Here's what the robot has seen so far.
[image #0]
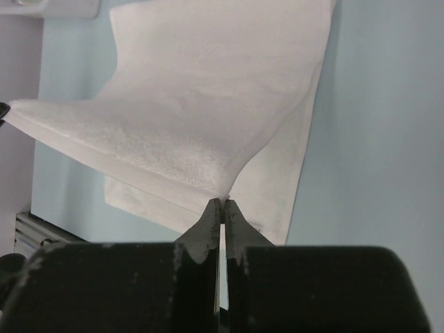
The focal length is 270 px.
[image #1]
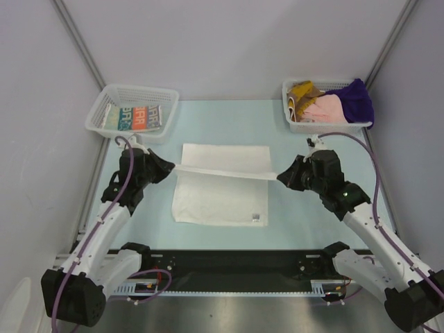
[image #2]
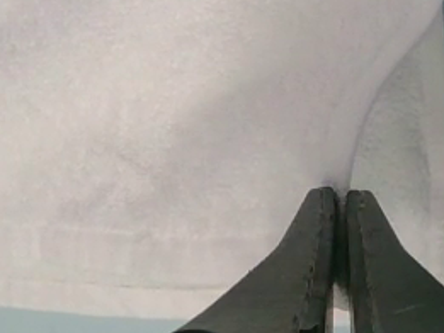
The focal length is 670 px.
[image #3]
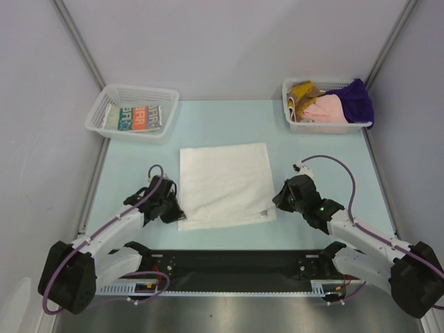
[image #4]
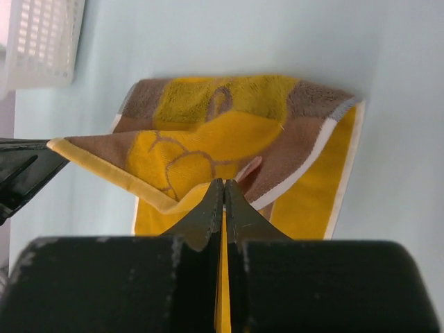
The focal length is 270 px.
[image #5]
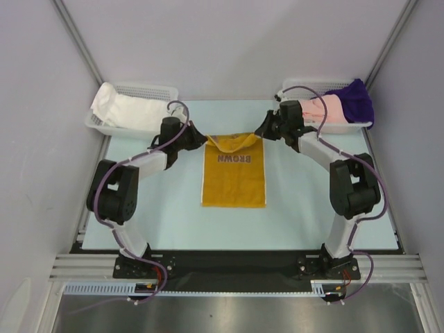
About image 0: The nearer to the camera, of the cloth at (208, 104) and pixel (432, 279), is pixel (432, 279).
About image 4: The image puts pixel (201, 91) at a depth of 0.317 m.
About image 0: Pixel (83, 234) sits 0.571 m from the camera.
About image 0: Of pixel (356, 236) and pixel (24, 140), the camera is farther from pixel (24, 140).
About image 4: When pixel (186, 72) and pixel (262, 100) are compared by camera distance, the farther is pixel (186, 72).
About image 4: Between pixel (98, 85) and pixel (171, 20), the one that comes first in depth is pixel (171, 20).
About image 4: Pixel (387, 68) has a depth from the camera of 0.226 m.
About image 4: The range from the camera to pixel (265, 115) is 0.265 m.
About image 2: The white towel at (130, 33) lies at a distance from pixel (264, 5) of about 0.055 m.
